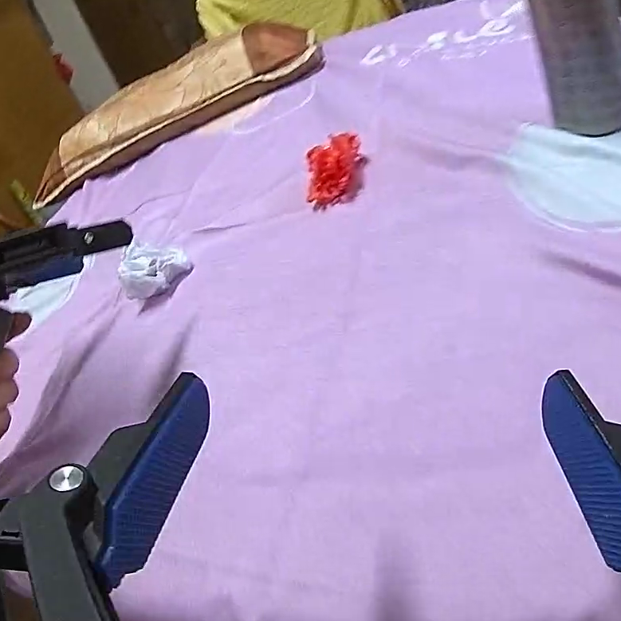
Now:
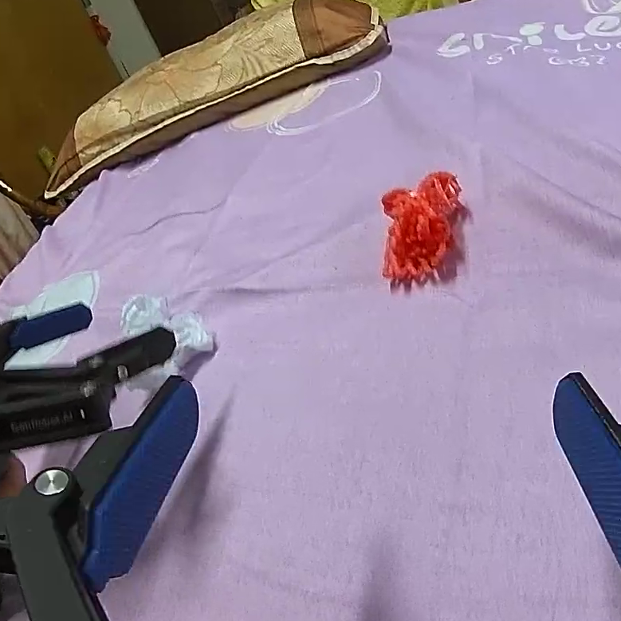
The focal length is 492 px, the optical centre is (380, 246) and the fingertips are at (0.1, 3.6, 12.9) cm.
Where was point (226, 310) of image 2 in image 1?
[199, 244]
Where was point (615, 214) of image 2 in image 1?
[467, 144]
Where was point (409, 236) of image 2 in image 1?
[323, 173]
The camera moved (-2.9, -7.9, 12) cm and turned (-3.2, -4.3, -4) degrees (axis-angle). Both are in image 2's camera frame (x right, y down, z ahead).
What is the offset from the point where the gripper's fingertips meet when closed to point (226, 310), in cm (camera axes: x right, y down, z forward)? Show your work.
Same point in image 1: (199, 244)
Lens distortion: small
Corrected for the turn = (199, 244) rotated by (3.2, 4.3, 4) degrees = (241, 206)
Disparity in y = 206 − 310 = -104 px
Pixels from centre = 206 − 246 = -40 px
Depth = (focal length × move down − pixels from centre × move ahead) ÷ disparity = (492 × (-7.9) − (-40) × 12) ÷ (-104) = (-3886.8 − (-480)) ÷ (-104) = -3406.8 ÷ (-104) = 32.8 cm
Right of the camera ≈ -10.7 cm
Down from the camera ≈ 4.4 cm
From the fingertips = (right, down, depth) − fingertips = (-10.7, 4.4, 32.8) − (0.1, 3.6, 12.9) = (-10.8, 0.8, 19.9) cm
If I closed now, would that point be between the fingertips? no
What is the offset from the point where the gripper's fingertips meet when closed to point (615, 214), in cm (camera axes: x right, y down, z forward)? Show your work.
Same point in image 1: (467, 144)
Lens distortion: too large to triangulate
Estimated depth ≈ 25.9 cm
Right of the camera ≈ 13.5 cm
Down from the camera ≈ -1.9 cm
From the fingertips = (right, down, depth) − fingertips = (13.5, -1.9, 25.9) − (0.1, 3.6, 12.9) = (13.4, -5.5, 13.0) cm
If I closed now, would that point be between the fingertips? no
